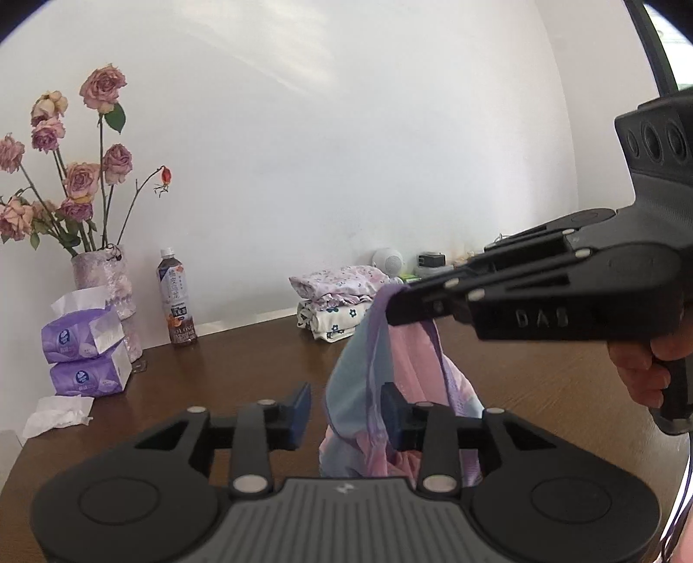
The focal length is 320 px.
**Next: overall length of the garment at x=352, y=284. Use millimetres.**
183

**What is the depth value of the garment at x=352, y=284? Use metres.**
0.615

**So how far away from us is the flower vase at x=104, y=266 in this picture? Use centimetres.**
48.5

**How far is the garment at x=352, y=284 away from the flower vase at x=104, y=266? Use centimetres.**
49.1

